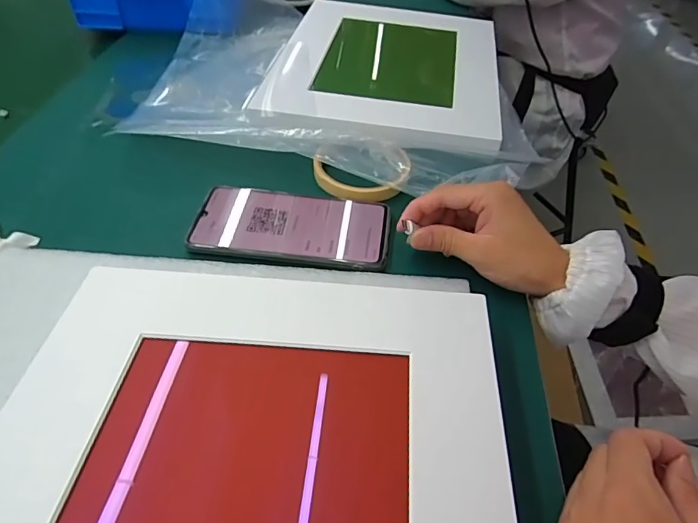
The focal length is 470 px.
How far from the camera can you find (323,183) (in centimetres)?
40.6

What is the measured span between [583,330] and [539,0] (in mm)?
667

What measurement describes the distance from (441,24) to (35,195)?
1.664ft

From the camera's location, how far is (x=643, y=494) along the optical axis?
0.608 feet

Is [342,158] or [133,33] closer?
[342,158]

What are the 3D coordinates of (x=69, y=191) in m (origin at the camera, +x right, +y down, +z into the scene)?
(-0.244, -0.062, 0.443)

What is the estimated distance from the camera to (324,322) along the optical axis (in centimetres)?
28.5

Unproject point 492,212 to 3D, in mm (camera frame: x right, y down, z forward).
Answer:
(99, -34, 319)

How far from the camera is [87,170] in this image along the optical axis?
1.479ft

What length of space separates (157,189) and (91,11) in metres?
0.321

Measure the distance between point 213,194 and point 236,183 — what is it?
0.102 ft

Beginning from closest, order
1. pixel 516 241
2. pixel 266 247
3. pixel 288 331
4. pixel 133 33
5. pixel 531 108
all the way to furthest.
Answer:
pixel 288 331 < pixel 516 241 < pixel 266 247 < pixel 133 33 < pixel 531 108

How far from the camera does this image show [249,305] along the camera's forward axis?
0.962 feet

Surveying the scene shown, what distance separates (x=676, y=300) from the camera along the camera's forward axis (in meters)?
0.312

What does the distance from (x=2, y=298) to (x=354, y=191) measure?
25.2cm

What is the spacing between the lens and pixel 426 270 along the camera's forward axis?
0.343 m

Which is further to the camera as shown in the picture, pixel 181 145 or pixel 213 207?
pixel 181 145

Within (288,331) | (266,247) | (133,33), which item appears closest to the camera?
(288,331)

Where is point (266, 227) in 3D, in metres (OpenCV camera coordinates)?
(-0.062, -0.026, 0.372)

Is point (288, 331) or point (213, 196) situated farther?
point (213, 196)

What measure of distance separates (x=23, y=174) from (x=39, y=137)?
46 millimetres

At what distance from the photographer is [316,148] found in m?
0.417

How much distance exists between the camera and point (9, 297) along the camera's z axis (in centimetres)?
32.8
